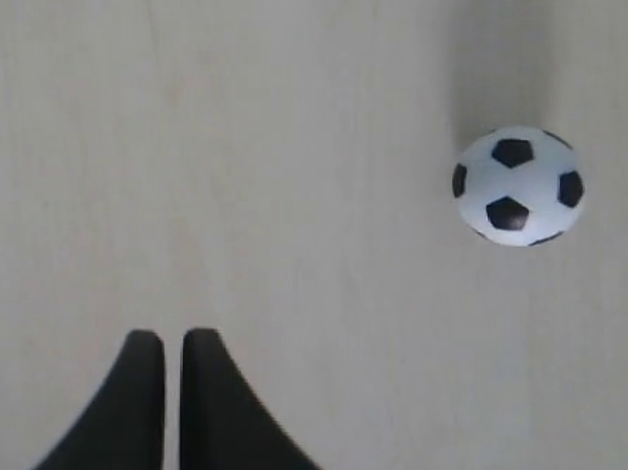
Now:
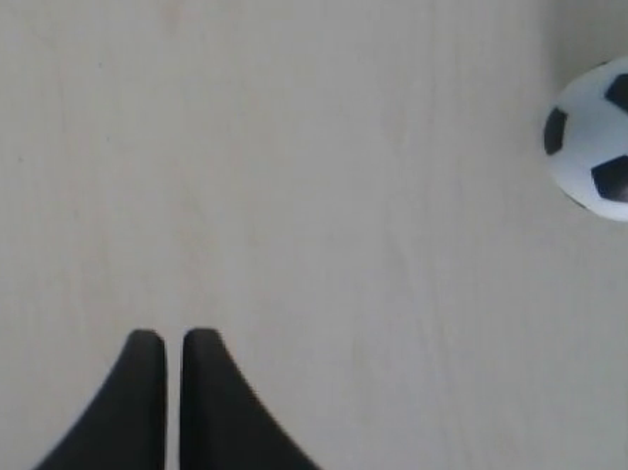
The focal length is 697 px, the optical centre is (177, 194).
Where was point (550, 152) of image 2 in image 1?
[457, 195]
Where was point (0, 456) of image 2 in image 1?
[23, 466]
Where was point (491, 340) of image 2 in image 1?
[424, 344]
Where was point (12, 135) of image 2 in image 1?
[39, 189]
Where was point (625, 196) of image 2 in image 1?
[512, 225]
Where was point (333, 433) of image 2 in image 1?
[305, 427]
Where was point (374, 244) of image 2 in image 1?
[333, 270]
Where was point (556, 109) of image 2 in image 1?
[459, 165]
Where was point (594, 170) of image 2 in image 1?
[488, 207]
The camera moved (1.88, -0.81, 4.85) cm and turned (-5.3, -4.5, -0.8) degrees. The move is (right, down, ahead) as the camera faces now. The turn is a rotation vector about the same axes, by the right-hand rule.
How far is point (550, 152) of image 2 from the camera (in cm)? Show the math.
In image 1: (457, 195)
Lens distortion: small
Corrected for the turn = (457, 195) rotated by (5.3, 4.5, 0.8) degrees = (525, 134)
Disparity in x = 525 - 550 = -25 px
Pixels from centre = 525 - 177 = 348 px
Depth = (focal length * move right - pixels from centre * move ahead) / disparity = (697 * 1.88 - 348 * 4.85) / (-25) = (1310.36 - 1687.8) / (-25) = -377.44 / (-25) = 15.1 cm
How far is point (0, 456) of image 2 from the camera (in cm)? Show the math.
In image 1: (23, 466)
Lens distortion: small
Corrected for the turn = (23, 466) rotated by (5.3, 4.5, 0.8) degrees = (80, 389)
Disparity in x = 80 - 0 = 80 px
Pixels from centre = 80 - 177 = -97 px
Depth = (focal length * move right - pixels from centre * move ahead) / disparity = (697 * 1.88 - (-97) * 4.85) / 80 = (1310.36 - (-470.45)) / 80 = 1780.81 / 80 = 22.3 cm
